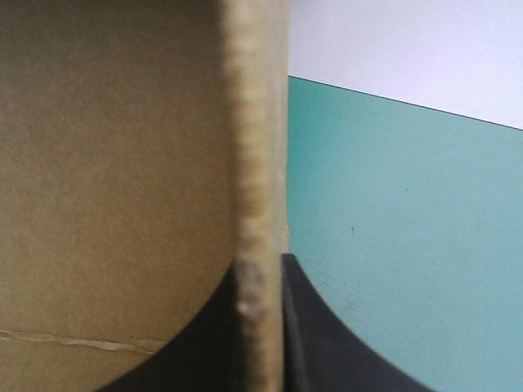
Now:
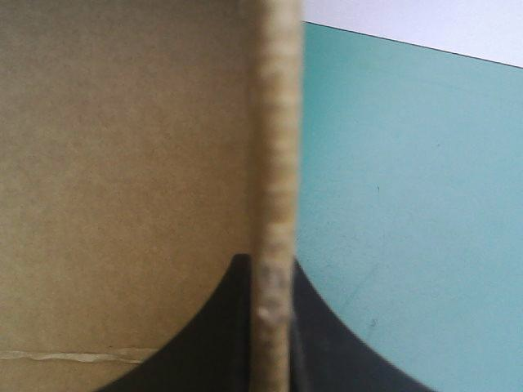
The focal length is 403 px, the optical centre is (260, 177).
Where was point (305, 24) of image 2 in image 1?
[288, 78]
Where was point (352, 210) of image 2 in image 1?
[329, 249]
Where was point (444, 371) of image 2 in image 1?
out of view
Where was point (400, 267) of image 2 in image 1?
[373, 304]
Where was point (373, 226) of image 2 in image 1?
[347, 264]
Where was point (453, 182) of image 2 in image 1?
[422, 224]
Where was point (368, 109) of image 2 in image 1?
[344, 155]
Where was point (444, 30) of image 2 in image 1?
[413, 86]
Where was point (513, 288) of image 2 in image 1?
[477, 325]
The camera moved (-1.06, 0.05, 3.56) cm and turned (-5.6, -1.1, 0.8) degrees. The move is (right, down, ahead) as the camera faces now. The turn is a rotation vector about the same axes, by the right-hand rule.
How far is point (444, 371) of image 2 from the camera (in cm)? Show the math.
Match in image 1: out of view, so can't triangulate
Estimated depth ≈ 37.4 cm
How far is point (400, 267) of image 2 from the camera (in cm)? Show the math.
Match in image 1: (373, 304)
Lens distortion: small
With the camera's turn undone = (373, 304) rotated by (5.6, 1.1, -0.8) degrees = (380, 261)
Shift in x = 380 − 400 = -20 px
Pixels from centre = 380 − 260 = 120 px
Depth = (focal length × move right − pixels from centre × move ahead) / shift = (403 × (-1.06) − 120 × 3.56) / (-20) = (-427.18 − 427.2) / (-20) = -854.38 / (-20) = 42.7 cm
